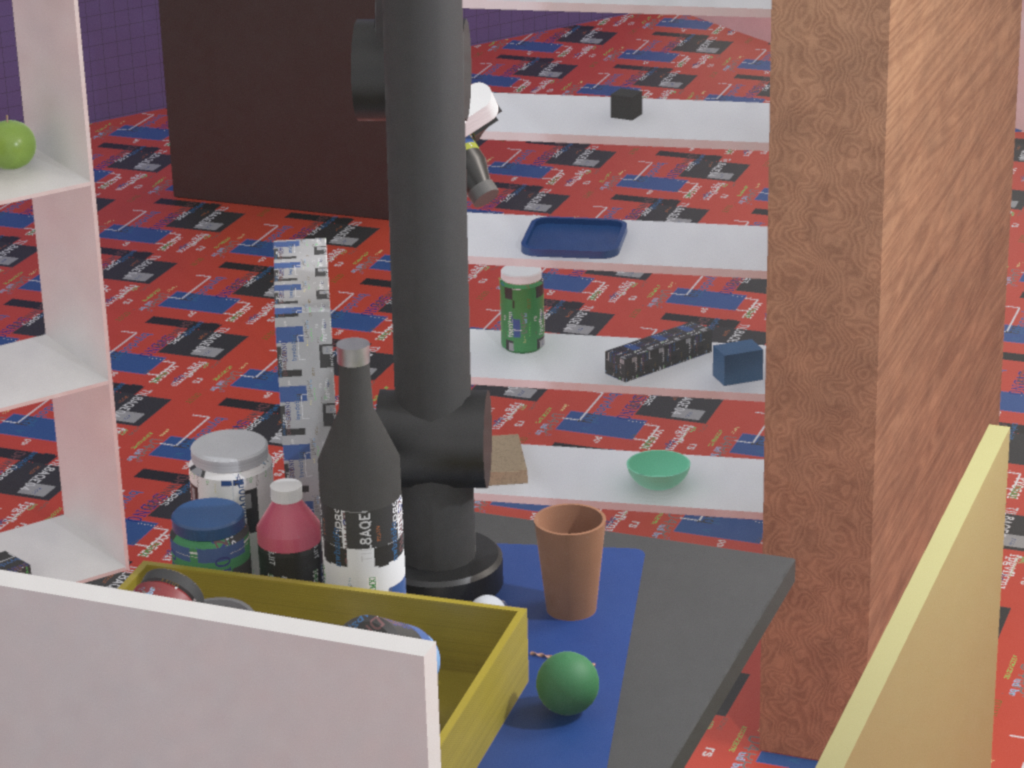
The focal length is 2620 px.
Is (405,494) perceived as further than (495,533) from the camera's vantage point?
No

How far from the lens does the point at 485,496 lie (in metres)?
4.171

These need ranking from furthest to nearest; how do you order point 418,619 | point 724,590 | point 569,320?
point 569,320, point 724,590, point 418,619

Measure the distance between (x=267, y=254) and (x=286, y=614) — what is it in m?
2.838

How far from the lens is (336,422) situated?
7.856 ft

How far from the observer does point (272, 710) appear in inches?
67.03

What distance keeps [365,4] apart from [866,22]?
2.340 meters

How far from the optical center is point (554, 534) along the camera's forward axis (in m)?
2.467

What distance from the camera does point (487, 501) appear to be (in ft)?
13.686

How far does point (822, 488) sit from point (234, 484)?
98.3cm

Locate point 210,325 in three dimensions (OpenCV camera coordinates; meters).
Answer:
(-0.563, -0.109, 4.891)

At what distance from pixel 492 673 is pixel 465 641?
11.8 centimetres

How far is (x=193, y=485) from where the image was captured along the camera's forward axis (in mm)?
2564

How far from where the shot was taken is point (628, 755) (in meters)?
2.287

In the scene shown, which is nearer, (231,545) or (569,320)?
(231,545)

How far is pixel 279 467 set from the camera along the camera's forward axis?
4.308m

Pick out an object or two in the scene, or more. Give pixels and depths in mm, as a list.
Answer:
- box (304, 359): 2487 mm
- cup (570, 558): 2476 mm

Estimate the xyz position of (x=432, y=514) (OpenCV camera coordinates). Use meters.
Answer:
(-0.076, 0.125, 2.512)
